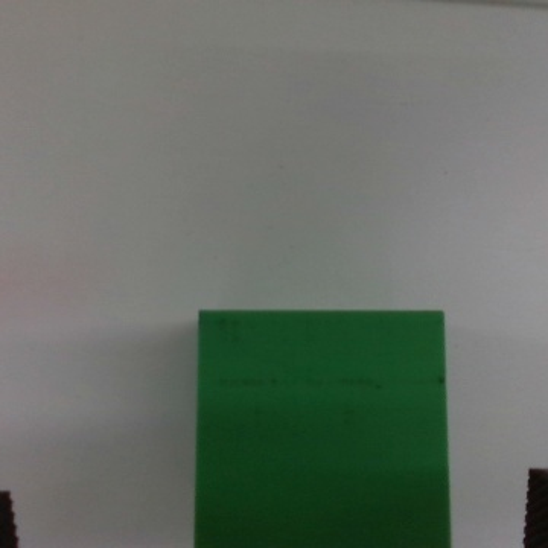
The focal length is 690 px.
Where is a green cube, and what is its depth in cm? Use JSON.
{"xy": [324, 417], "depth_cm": 13.9}
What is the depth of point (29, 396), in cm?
17.0
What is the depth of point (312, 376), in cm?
14.0
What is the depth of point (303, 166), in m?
0.175
